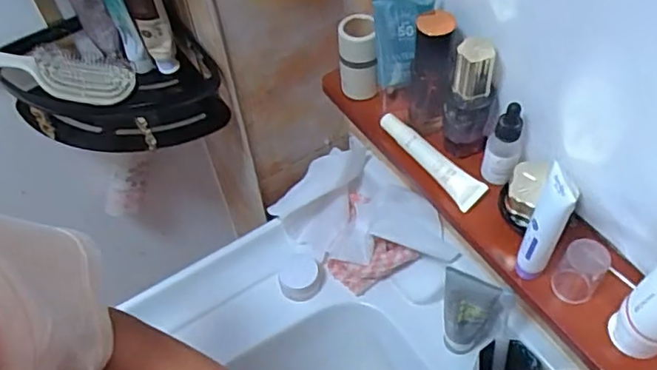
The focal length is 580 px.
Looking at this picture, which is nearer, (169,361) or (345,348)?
(169,361)

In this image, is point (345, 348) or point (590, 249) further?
point (345, 348)

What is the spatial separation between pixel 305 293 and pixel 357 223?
0.377 feet

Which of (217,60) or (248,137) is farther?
(248,137)

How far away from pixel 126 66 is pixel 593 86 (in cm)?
57.1

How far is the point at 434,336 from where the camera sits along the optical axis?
716 mm

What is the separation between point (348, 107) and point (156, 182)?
0.506m

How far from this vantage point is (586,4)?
377mm

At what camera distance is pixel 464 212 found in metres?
0.490

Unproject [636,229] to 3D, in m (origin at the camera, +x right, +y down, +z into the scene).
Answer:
(0.224, 0.033, 0.420)

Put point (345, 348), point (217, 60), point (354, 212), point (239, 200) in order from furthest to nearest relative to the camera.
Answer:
point (239, 200) → point (354, 212) → point (345, 348) → point (217, 60)

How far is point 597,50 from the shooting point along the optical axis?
387 mm

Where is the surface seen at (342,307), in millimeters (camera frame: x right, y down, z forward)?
(19, 159, 750)

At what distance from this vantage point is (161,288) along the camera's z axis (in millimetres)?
742

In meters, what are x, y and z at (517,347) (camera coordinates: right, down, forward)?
(0.201, 0.173, 0.614)

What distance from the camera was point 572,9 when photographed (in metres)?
0.388

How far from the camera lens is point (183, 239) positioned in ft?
3.539

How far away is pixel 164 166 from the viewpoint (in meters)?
0.927

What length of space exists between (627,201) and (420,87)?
0.198 metres

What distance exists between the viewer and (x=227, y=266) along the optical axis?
0.765 meters

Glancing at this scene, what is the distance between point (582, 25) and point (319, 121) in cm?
43.5

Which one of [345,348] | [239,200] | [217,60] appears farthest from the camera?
[239,200]

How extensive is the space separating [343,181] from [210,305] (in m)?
0.238
